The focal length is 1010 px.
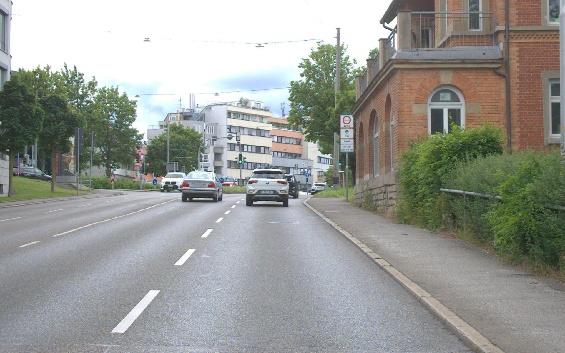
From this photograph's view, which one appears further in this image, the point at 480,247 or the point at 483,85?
the point at 483,85

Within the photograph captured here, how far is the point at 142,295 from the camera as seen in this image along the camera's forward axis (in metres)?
11.6

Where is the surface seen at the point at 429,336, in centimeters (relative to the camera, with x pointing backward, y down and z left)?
(-921, 149, -136)

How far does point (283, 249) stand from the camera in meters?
18.6

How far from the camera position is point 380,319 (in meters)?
10.2

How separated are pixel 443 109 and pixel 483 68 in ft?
5.16

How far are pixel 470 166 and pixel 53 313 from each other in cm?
1230

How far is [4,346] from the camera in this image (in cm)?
837

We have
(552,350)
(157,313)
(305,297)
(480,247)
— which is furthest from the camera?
(480,247)

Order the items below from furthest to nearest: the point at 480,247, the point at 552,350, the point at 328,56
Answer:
the point at 328,56
the point at 480,247
the point at 552,350

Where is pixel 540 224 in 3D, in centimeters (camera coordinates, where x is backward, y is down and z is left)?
(-1399, 71, -361)

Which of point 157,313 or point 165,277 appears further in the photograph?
point 165,277

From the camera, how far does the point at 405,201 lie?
26.5 meters

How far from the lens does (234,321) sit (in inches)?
394

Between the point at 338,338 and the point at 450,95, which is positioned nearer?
the point at 338,338

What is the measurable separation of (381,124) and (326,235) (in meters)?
14.4

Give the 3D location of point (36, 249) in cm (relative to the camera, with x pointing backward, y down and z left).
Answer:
(-1770, 133, 429)

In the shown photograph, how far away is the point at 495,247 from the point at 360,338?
8812 mm

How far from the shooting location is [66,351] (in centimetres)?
819

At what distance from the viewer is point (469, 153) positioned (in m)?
21.7

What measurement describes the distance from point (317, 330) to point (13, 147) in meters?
46.7

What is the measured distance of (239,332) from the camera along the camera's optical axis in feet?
30.4

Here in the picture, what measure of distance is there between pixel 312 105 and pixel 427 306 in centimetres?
6784
